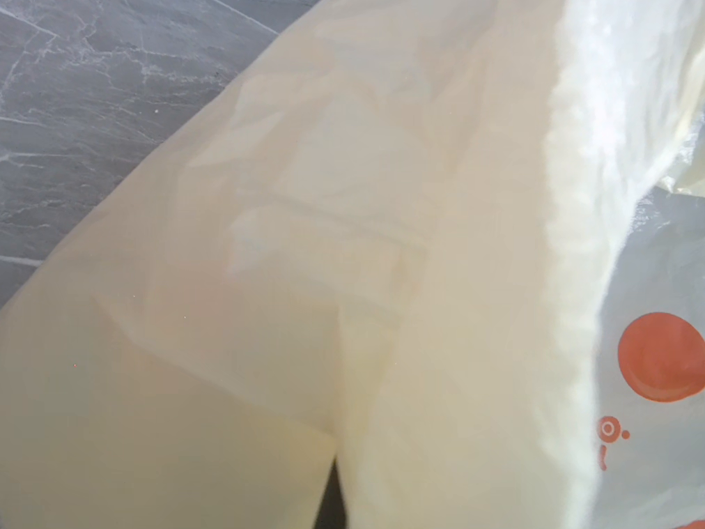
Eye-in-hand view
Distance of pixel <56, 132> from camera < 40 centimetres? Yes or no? yes
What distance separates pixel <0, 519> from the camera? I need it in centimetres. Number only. 21.3
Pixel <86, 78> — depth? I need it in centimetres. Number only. 24.9
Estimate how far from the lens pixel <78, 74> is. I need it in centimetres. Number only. 24.8
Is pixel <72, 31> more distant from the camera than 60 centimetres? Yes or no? no
